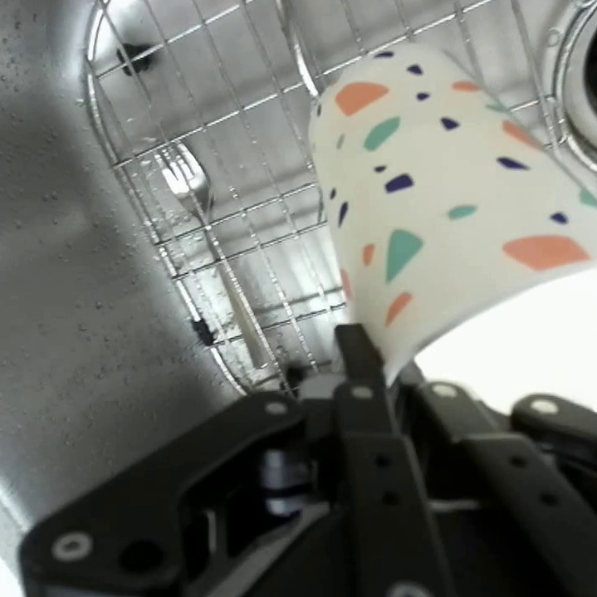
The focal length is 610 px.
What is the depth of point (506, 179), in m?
0.15
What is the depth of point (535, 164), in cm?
15.5
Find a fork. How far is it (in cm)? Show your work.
Pixel: (185, 175)
Opposite edges: (170, 144), (272, 358)
Span in the image = √((272 − 170)² + (358 − 144)²) = 237 px
Actual span ≈ 17.3 cm
Distance from the camera = focal length × actual span ÷ span in the image = 610 × 17.3 ÷ 237 = 44.5 cm
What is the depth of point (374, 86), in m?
0.20
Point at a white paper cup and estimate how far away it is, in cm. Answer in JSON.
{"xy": [510, 291], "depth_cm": 12.5}
